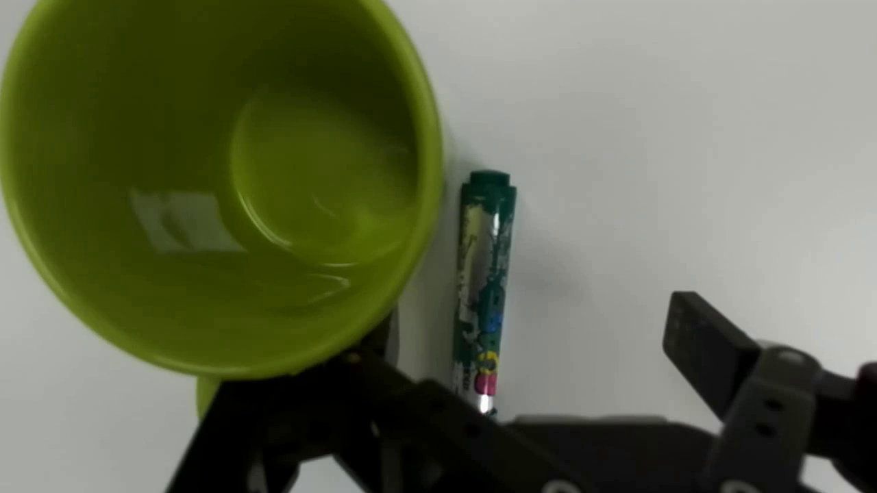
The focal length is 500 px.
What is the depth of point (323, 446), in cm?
11.6
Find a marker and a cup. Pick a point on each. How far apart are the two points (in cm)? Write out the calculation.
Marker: at (483, 287), depth ≈ 17.6 cm
Cup: at (329, 171), depth ≈ 18.3 cm
Difference in the image plane ≈ 6.9 cm
Depth difference = 18.3 - 17.6 = 0.7 cm
Distance = √(difference in the image plane² + depth difference²) = √(6.9² + 0.7²) = 6.9 cm
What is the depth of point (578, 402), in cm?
19.9
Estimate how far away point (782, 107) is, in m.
0.179
